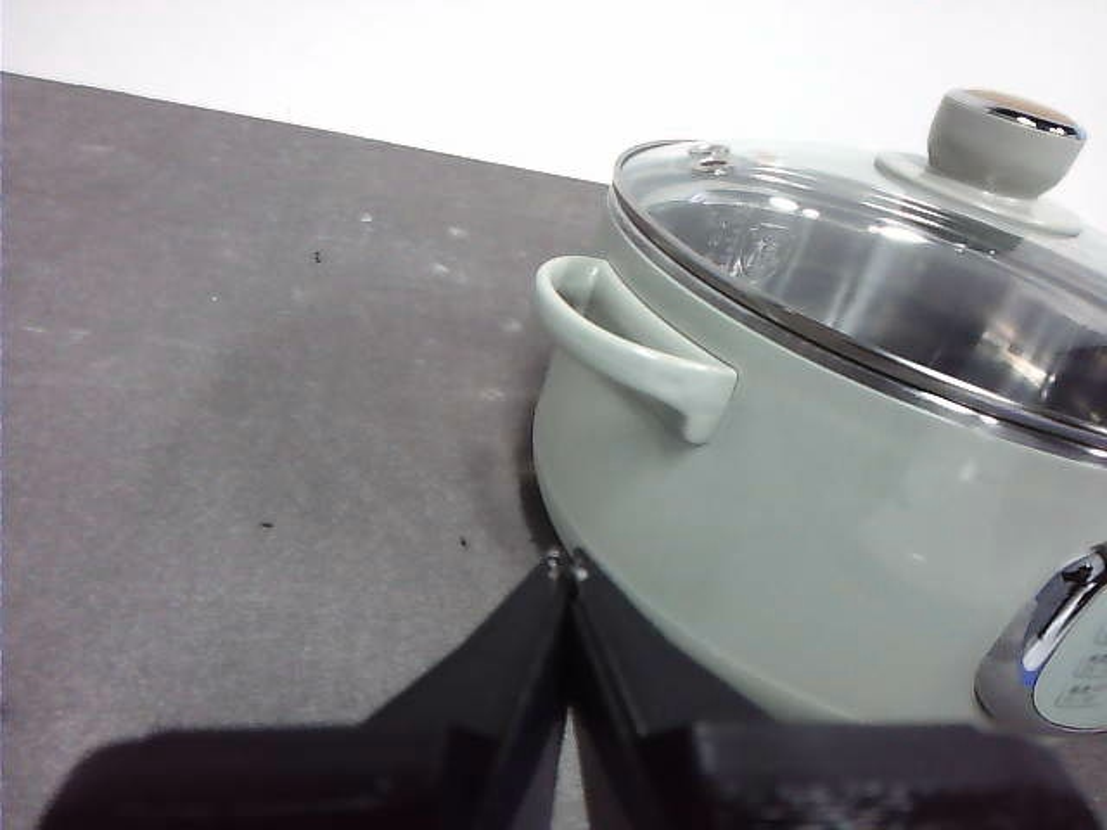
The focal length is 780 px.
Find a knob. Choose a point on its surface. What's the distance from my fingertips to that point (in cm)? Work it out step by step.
Where the fingertips would meet: at (565, 574), depth ≈ 13.3 cm
Knob: at (997, 142), depth ≈ 25.0 cm
Ahead = object depth - fingertip depth = 25.0 - 13.3 = 11.7 cm
Right of the fingertips ≈ 13.6 cm
Down from the fingertips ≈ -11.3 cm
Straight-line distance = √(ahead² + right² + down²) = √(11.7² + 13.6² + (-11.3)²) = 21.2 cm
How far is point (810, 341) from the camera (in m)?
0.20
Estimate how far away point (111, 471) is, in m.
0.29
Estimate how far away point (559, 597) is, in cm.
11.1
